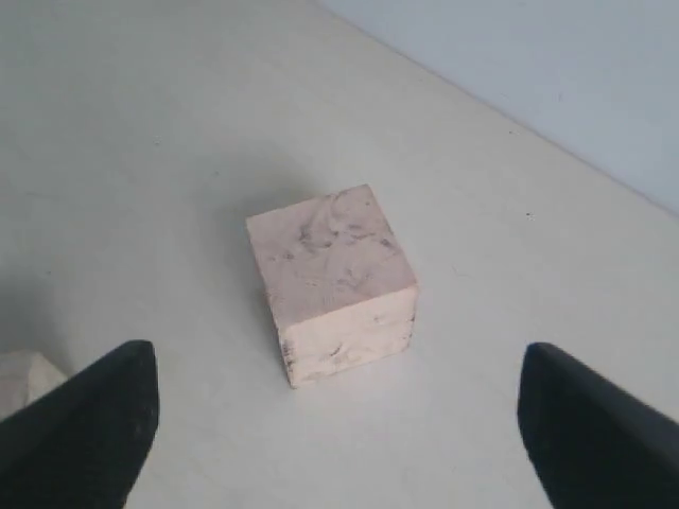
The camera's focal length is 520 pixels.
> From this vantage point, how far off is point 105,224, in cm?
40.5
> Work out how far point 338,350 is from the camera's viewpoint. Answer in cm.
29.4
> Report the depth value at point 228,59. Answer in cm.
51.6
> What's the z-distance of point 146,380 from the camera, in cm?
9.7
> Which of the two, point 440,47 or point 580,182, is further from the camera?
point 440,47
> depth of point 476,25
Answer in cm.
41.4
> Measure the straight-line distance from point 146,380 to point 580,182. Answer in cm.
37.6
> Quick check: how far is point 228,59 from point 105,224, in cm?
21.1
